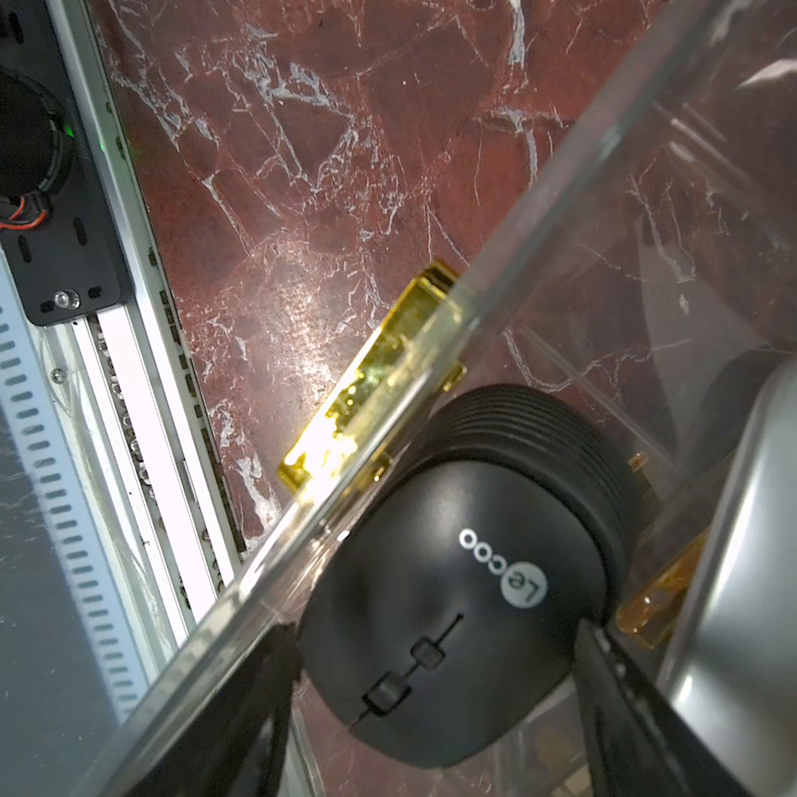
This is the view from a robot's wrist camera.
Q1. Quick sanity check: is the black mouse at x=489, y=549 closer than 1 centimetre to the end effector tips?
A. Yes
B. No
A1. B

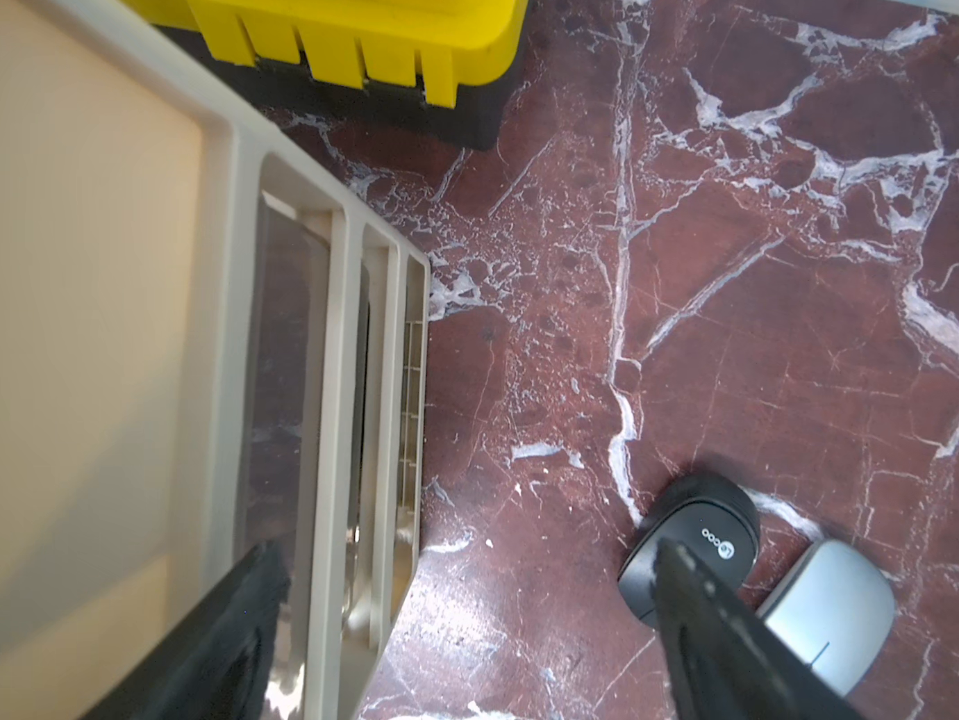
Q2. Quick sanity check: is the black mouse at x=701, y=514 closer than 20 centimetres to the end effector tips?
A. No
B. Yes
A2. A

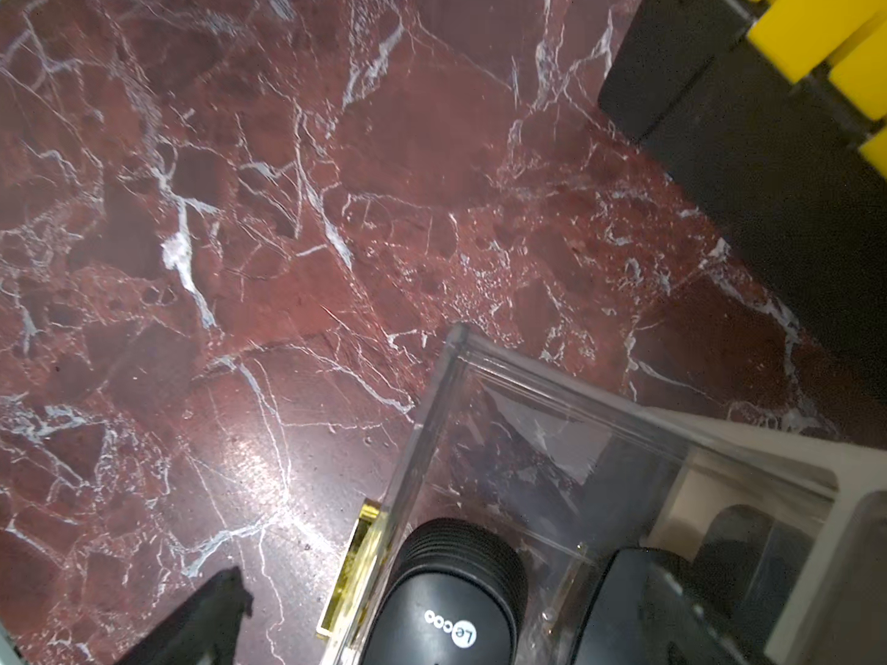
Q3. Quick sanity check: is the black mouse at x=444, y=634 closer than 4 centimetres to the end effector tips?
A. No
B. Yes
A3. A

